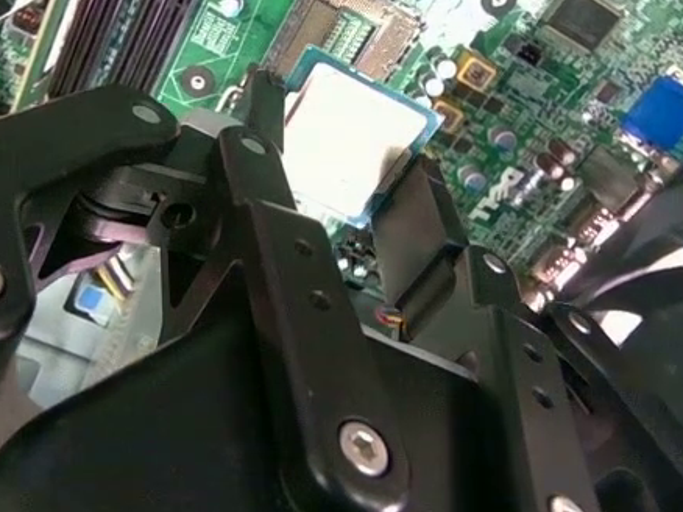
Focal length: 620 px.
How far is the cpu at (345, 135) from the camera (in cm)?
15.5
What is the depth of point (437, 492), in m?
0.070
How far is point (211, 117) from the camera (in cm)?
12.7
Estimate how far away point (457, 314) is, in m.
0.110
